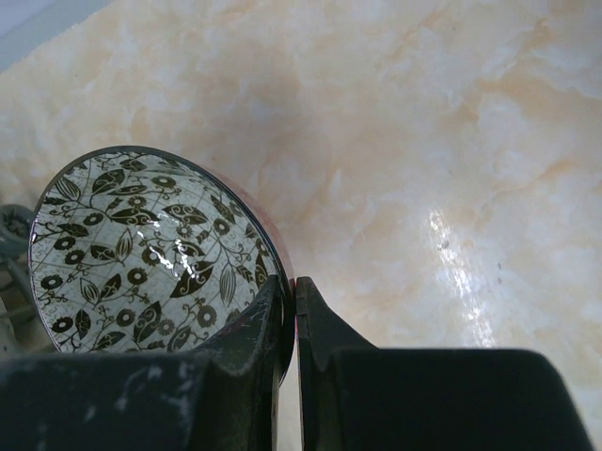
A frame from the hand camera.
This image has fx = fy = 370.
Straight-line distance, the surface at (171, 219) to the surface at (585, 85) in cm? About 22.7 cm
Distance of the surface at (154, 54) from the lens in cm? About 23.3 cm
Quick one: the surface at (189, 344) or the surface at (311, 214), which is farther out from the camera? The surface at (311, 214)
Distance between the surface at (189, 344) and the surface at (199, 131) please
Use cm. About 13.2 cm
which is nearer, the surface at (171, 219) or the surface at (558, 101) The surface at (171, 219)
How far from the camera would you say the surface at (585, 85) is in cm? About 19.7 cm
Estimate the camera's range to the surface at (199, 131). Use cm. About 23.4 cm
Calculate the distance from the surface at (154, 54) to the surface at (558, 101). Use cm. About 24.0 cm
